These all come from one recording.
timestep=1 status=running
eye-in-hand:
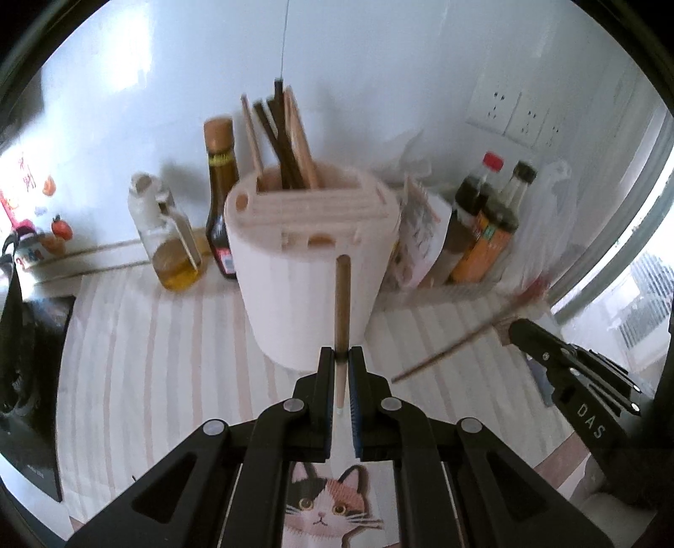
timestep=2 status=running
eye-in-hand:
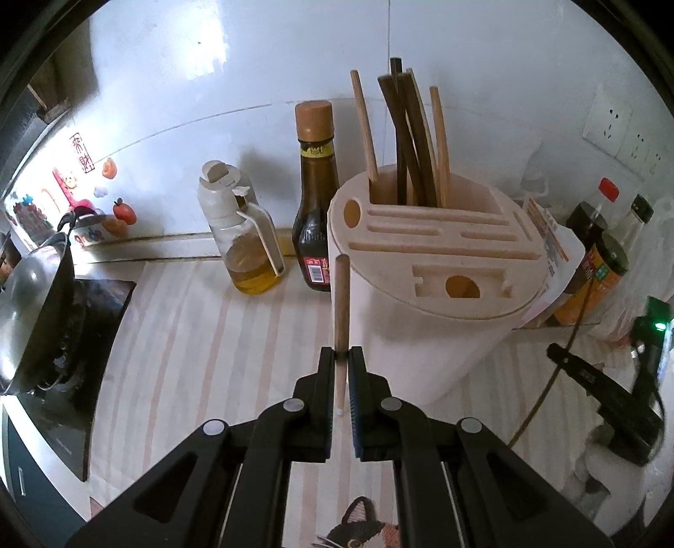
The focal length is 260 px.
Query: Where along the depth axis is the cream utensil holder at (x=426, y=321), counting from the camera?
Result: I'd say 11.0 centimeters.
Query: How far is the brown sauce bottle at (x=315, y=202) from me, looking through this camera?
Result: About 24.4 centimeters.
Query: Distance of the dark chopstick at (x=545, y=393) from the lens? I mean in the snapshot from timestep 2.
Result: Roughly 24.8 centimeters from the viewpoint.
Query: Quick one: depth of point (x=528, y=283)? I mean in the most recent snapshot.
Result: The depth is 10.9 centimeters.
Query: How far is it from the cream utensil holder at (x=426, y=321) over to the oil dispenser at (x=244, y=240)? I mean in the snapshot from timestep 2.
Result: Around 23.4 centimeters, point to point.
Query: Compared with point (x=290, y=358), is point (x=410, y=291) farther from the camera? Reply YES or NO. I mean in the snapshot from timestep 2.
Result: NO
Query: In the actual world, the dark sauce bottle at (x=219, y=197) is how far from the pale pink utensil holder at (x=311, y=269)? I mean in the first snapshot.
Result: I get 18.4 centimeters.
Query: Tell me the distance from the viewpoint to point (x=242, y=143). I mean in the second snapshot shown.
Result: I'd say 24.8 centimeters.
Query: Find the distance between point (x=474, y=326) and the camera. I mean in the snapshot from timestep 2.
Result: The camera is 10.5 centimeters from point (x=474, y=326).
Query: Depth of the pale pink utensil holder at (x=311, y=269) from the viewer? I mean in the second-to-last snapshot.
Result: About 16.5 centimeters.
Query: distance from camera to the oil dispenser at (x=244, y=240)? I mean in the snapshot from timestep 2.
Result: The depth is 27.9 centimeters.
